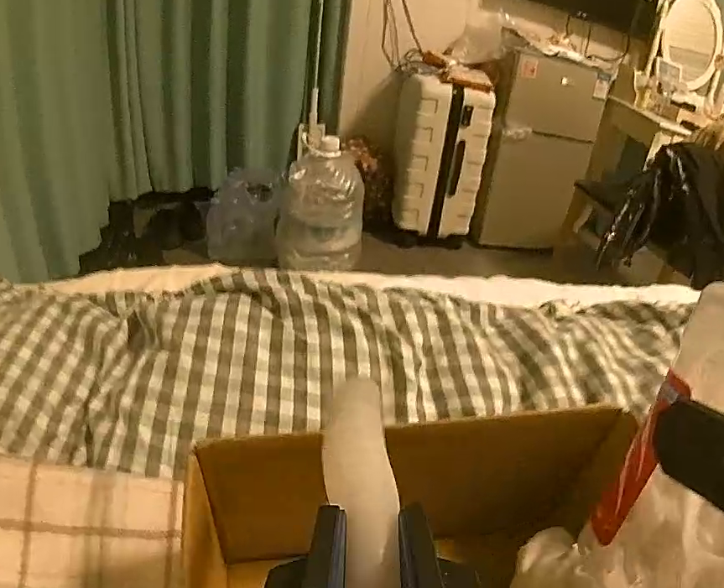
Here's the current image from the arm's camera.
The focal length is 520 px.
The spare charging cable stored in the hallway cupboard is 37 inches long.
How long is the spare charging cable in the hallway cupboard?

It is 37 inches long.

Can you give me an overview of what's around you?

I'm looking over an open cardboard box on a bed with checked covers, with a pale, elongated object between my gripper's jaws. Beyond the bed are green curtains, a large water bottle, a pale suitcase and a small fridge. On the right there's a table with a round mirror, and something black and shiny is draped nearby.

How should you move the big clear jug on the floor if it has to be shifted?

Keep it upright and support its weight from below, since it has liquid in it and its thin plastic sides could flex.

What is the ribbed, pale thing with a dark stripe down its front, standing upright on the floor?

A hard-shell suitcase

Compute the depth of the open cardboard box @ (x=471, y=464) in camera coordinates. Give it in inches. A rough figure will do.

9 in

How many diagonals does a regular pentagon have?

A regular pentagon has five diagonals.

